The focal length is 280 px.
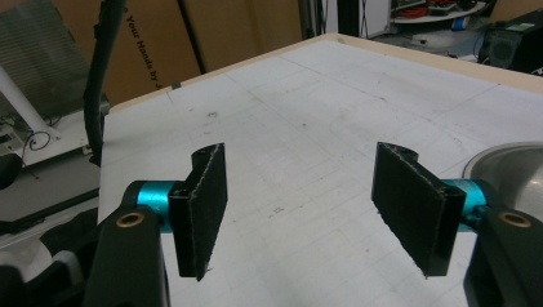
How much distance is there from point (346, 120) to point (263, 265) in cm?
21.6

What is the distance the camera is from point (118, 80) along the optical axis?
1755 millimetres

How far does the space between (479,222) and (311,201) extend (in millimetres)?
189

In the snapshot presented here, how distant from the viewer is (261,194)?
0.904 ft

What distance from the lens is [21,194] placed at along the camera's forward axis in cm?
166.0

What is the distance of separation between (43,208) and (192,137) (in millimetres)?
1613

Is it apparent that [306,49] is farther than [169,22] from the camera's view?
No

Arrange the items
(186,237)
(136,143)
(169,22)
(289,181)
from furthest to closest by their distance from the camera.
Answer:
(169,22)
(136,143)
(289,181)
(186,237)

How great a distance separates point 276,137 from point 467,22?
322.3 cm

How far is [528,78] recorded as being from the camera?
358 mm

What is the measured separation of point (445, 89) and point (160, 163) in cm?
38.7

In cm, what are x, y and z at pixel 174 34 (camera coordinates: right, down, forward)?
(-62.6, -77.2, 180.3)

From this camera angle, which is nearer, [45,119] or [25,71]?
[25,71]

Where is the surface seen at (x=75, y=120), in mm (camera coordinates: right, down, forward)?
(-1606, -270, 2275)

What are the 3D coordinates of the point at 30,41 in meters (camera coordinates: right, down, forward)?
(-1.849, -0.856, 2.131)

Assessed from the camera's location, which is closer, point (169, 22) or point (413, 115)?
point (413, 115)

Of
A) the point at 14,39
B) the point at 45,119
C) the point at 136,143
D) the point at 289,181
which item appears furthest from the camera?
the point at 45,119

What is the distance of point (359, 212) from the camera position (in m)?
0.234

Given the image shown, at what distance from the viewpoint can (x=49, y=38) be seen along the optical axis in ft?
7.160

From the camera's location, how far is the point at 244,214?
0.257 metres

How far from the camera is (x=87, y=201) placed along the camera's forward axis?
1.469 metres

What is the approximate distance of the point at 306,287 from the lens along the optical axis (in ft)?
0.628

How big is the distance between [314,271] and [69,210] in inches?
65.22
